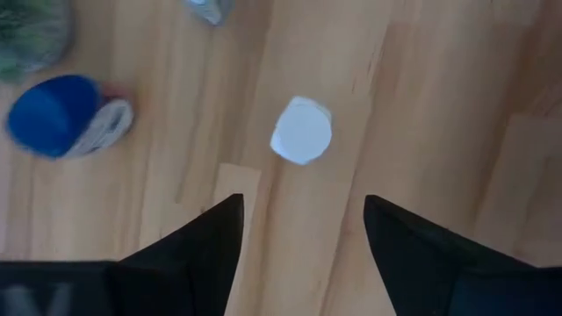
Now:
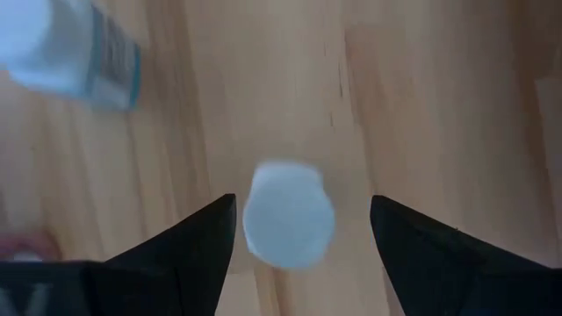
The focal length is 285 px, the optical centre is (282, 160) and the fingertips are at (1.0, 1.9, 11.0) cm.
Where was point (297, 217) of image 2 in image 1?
[309, 131]
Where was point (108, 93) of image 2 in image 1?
[212, 10]
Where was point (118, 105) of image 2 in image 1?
[212, 19]
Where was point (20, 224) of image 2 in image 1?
[119, 79]
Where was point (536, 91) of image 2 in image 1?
[508, 122]
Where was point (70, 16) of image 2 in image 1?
out of view
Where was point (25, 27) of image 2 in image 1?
out of view
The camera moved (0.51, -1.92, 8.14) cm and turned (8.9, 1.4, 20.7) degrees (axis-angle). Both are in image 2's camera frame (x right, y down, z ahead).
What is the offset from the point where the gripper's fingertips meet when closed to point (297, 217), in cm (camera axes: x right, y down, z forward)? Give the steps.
Match in image 1: (309, 131)
Lens distortion: small
Without the rotation = (309, 131) rotated by (-8.9, -1.4, -20.7) degrees = (298, 168)
Disparity in y = 168 - 217 = -49 px
Pixels from centre = 168 - 160 = 8 px
Depth = (focal length * move down - pixels from centre * move ahead) / disparity = (285 * (-1.92) - 8 * 8.14) / (-49) = (-547.2 - 65.12) / (-49) = -612.32 / (-49) = 12.5 cm
Right of the camera = (x - centre x) * depth / focal length = (297 - 282) * 12.5 / 285 = 0.7 cm
Down from the camera = (y - centre y) * depth / focal length = (217 - 160) * 12.5 / 285 = 2.5 cm
Offset = (right, down, depth) - fingertips = (0.7, 2.5, 12.5) - (1.0, 1.9, 11.0) = (-0.3, 0.6, 1.5) cm
Between the fingers? maybe
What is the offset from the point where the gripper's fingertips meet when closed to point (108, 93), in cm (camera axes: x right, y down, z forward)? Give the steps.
Match in image 1: (212, 10)
Lens distortion: small
Without the rotation = (212, 10) rotated by (-8.9, -1.4, -20.7) degrees = (170, 94)
Disparity in x = 170 - 108 = 62 px
Pixels from centre = 170 - 282 = -112 px
Depth = (focal length * move right - pixels from centre * move ahead) / disparity = (285 * 0.51 - (-112) * 8.14) / 62 = (145.35 - (-911.68)) / 62 = 1057.03 / 62 = 17.0 cm
Right of the camera ≈ -10.5 cm
Down from the camera ≈ -4.1 cm
Offset = (right, down, depth) - fingertips = (-10.5, -4.1, 17.0) - (1.0, 1.9, 11.0) = (-11.5, -6.0, 6.0) cm
Between the fingers? no
